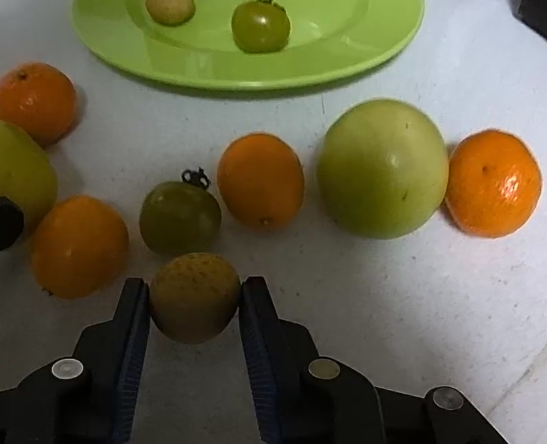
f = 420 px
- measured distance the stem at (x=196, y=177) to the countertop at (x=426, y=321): 0.099 meters.
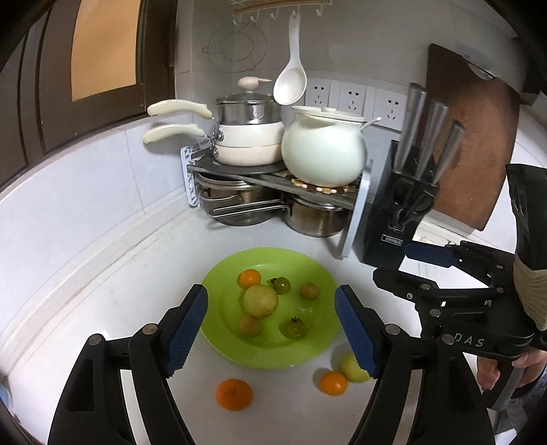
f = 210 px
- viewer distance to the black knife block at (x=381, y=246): 0.356 meters.
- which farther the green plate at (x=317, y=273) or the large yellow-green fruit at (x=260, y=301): The green plate.
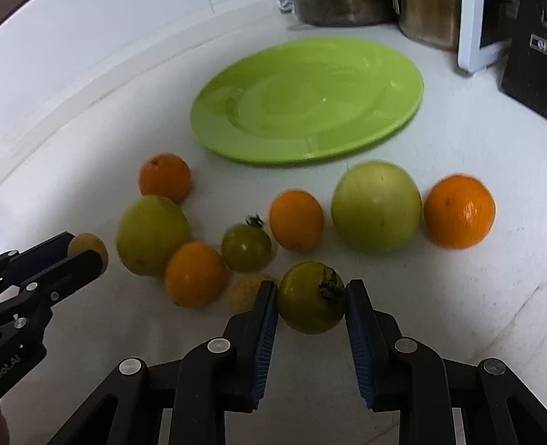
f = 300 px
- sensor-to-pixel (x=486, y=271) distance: 0.136 meters.
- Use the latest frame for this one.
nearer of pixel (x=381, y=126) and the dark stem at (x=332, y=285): The dark stem at (x=332, y=285).
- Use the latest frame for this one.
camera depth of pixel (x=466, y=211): 0.126 meters.
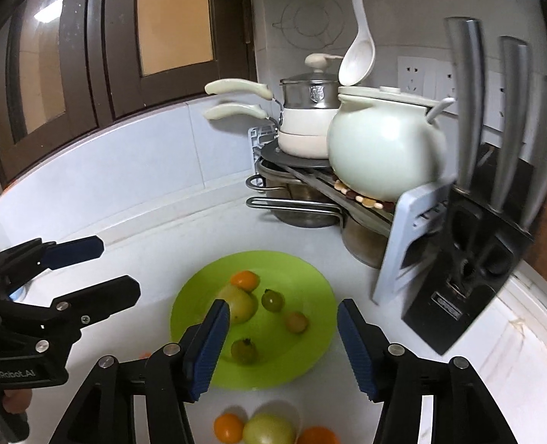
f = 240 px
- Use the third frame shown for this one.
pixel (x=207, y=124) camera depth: 0.257 meters.
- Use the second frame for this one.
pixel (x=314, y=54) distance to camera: 0.358 meters.
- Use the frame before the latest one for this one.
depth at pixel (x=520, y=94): 0.197 meters.
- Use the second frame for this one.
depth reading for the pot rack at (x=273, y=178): 0.385 meters.
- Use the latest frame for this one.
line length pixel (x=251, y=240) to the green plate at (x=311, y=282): 0.158 meters.
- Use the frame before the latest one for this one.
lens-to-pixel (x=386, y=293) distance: 0.149 meters.
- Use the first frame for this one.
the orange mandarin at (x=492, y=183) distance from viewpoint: 0.137 meters.
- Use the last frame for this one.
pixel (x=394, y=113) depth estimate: 0.196 meters.
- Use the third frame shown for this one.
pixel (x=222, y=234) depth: 0.200 meters.
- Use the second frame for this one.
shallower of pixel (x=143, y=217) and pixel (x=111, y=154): Pixel (x=111, y=154).
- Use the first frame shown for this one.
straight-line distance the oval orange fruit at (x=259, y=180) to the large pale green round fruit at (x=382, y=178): 0.041 meters.
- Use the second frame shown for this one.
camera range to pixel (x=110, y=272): 0.335 meters.
